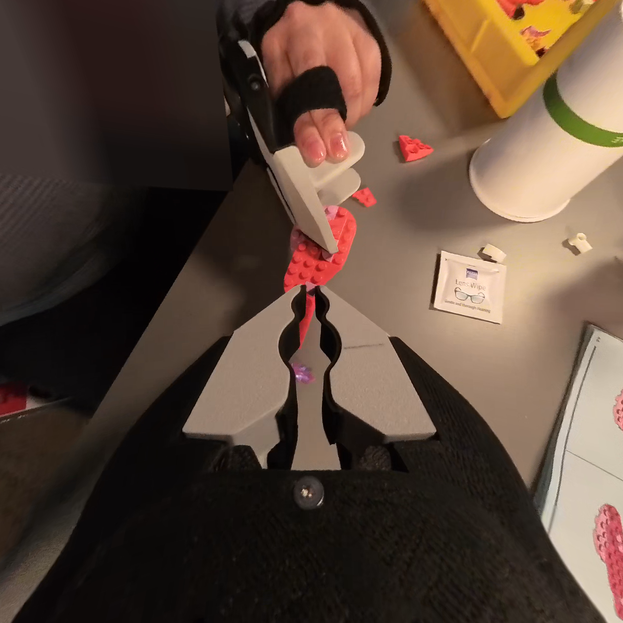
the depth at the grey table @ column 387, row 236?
22.4 cm
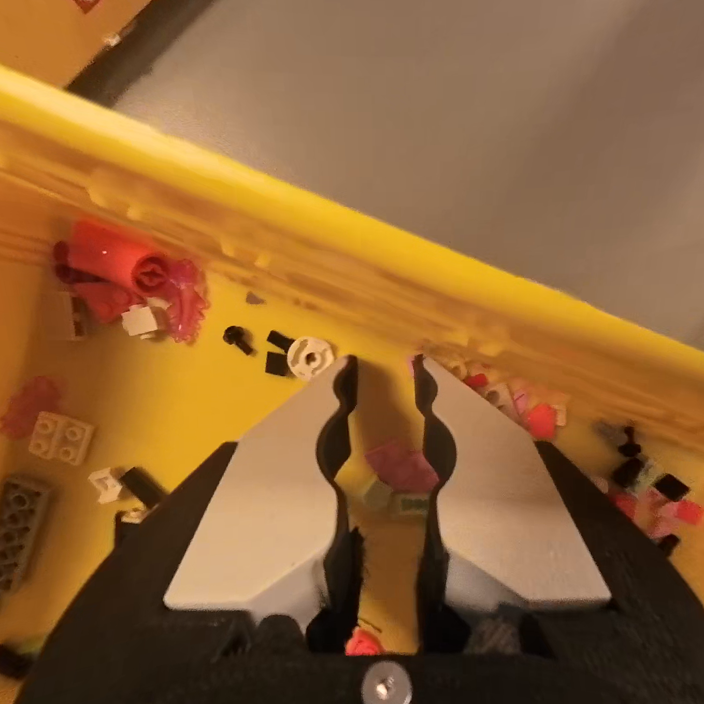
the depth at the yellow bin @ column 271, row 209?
5.5 cm
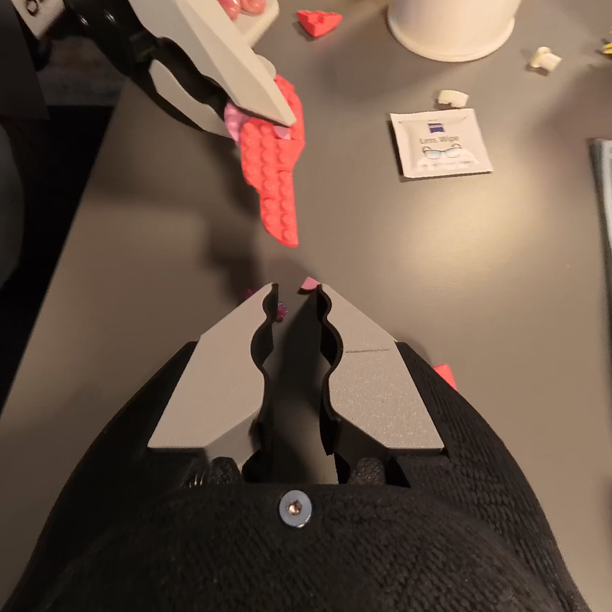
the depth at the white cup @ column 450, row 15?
19.0 cm
